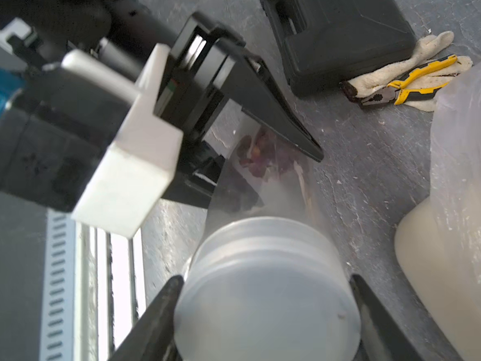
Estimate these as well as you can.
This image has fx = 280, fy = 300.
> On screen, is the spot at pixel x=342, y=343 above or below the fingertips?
Below
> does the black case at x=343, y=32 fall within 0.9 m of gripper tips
Yes
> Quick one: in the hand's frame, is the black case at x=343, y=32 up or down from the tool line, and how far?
0.042 m up
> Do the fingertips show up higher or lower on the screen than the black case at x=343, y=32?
Lower
